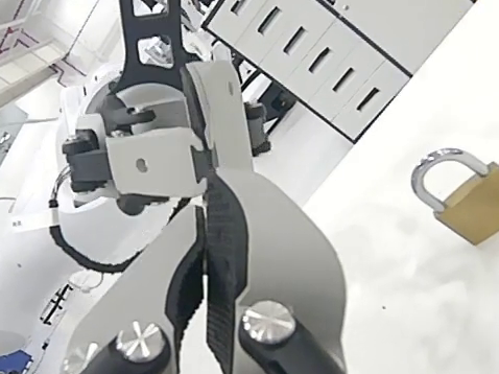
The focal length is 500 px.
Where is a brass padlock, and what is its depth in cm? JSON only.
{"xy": [484, 197], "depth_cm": 27.7}
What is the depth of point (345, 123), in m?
2.161
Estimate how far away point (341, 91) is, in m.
2.087
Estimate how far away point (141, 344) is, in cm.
8.7
